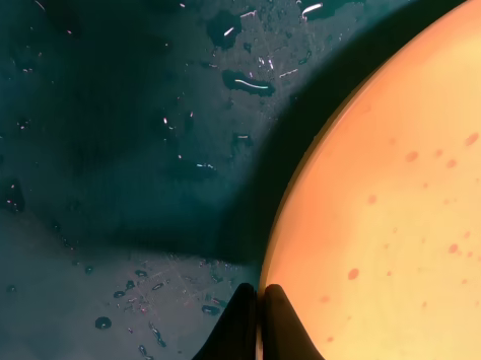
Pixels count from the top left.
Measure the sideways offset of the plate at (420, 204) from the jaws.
Right: 2.1 inches
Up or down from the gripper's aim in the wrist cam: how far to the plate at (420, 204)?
Up: 0.7 inches
